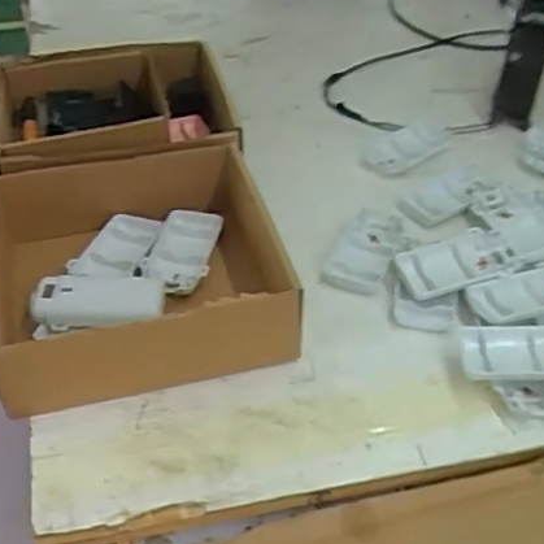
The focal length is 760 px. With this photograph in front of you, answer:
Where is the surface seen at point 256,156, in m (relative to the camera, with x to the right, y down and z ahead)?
(-0.015, -0.114, 0.750)

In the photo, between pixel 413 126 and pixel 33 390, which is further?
pixel 413 126

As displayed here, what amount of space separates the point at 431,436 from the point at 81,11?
79.5cm

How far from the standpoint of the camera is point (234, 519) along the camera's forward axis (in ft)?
1.53

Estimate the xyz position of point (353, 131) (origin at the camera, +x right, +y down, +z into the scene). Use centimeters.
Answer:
(8.2, -14.1, 76.5)

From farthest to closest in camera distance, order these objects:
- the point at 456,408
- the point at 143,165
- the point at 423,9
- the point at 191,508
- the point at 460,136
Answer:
the point at 423,9, the point at 460,136, the point at 143,165, the point at 456,408, the point at 191,508

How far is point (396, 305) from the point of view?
57.6cm

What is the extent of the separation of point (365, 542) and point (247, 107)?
19.56 inches

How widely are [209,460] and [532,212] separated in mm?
351

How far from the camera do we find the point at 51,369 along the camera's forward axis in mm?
471

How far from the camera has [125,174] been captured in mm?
613

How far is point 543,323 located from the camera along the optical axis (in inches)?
21.24

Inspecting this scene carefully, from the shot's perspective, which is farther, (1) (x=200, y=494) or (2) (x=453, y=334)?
(2) (x=453, y=334)

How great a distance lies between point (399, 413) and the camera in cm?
50.5

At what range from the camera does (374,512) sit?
0.47 m

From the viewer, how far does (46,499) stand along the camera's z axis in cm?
45.4

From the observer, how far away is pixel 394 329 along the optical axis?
0.57 meters

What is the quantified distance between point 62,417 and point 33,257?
17.7cm

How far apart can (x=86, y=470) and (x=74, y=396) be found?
0.05 m

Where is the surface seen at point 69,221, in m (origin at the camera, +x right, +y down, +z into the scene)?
(-0.165, -0.041, 0.619)

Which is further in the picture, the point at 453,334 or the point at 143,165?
the point at 143,165

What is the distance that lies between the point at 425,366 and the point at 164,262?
0.22 m

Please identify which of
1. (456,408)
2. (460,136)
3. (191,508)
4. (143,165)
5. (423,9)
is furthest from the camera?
(423,9)
